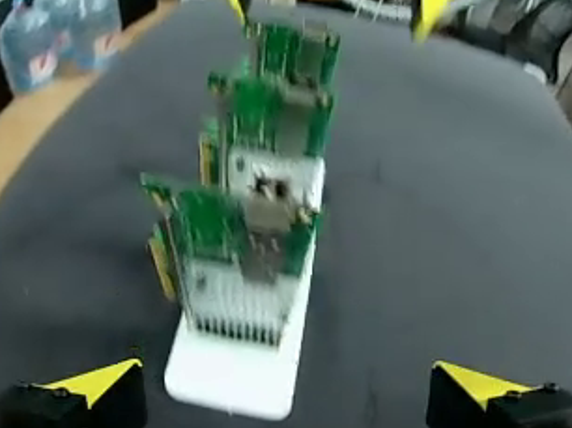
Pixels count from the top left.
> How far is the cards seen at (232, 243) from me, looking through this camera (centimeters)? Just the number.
14.9
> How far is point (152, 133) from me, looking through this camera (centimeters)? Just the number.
37.3
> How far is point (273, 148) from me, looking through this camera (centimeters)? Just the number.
20.6
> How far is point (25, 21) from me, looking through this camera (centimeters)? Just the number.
138.6
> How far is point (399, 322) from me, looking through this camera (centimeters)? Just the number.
27.2
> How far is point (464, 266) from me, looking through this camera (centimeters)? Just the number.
31.1
